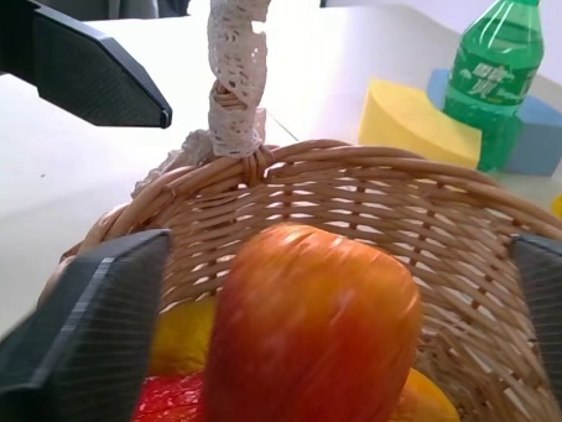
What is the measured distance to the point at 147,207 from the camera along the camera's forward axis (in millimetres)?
165

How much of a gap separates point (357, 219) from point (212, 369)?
0.130 m

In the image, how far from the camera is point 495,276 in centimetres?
21.1

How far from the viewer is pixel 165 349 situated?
17.5 centimetres

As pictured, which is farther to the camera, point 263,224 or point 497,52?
point 497,52

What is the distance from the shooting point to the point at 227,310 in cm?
10.6

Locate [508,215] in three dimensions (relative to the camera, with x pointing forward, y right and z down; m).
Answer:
(0.197, 0.093, 0.002)

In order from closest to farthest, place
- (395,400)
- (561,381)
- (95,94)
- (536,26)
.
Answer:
(561,381), (395,400), (95,94), (536,26)

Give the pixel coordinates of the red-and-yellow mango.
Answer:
(306, 380)

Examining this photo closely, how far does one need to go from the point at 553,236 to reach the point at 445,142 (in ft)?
0.563

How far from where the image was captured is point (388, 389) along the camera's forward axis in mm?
105

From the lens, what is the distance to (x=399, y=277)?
4.50 inches

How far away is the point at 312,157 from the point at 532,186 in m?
0.294

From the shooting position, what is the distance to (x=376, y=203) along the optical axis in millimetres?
217

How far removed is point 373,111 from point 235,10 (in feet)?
0.853

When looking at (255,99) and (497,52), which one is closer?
(255,99)

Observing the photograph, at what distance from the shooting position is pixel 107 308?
0.227 ft

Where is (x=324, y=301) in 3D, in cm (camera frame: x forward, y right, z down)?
(10.3, 0.9, 1.9)
